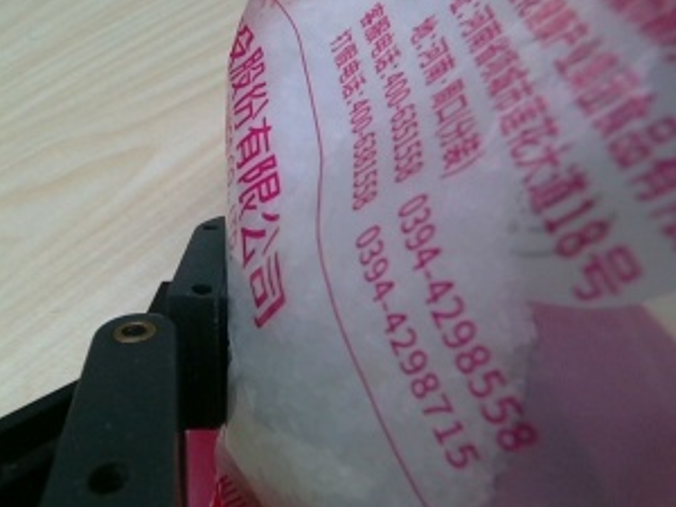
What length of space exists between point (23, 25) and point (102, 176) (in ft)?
0.369

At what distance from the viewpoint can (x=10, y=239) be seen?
0.493 ft

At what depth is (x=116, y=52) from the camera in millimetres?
202

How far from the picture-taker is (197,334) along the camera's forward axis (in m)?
0.084

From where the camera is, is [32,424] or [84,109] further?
[84,109]

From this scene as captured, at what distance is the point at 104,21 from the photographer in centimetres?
21.5

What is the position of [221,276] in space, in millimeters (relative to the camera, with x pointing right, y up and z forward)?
(-22, -4, 92)

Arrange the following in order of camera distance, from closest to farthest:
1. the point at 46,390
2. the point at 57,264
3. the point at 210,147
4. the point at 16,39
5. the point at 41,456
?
the point at 41,456 < the point at 46,390 < the point at 57,264 < the point at 210,147 < the point at 16,39

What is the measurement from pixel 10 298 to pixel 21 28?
147mm

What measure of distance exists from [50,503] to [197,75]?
0.181m

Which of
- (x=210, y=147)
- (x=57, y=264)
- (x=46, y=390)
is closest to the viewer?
(x=46, y=390)

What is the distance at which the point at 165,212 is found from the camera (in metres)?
0.157

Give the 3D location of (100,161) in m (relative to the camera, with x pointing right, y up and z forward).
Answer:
(-0.086, 0.033, 0.169)

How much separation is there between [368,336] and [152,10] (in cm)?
21.7

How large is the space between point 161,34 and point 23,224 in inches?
4.21

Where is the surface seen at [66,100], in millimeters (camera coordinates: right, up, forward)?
(-109, 62, 186)

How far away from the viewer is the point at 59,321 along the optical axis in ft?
0.446

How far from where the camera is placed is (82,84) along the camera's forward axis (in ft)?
0.628

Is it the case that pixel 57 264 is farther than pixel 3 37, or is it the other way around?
pixel 3 37

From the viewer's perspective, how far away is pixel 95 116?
0.181m

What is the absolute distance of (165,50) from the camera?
0.203 metres

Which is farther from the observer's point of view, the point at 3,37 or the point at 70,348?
the point at 3,37

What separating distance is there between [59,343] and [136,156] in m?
0.072
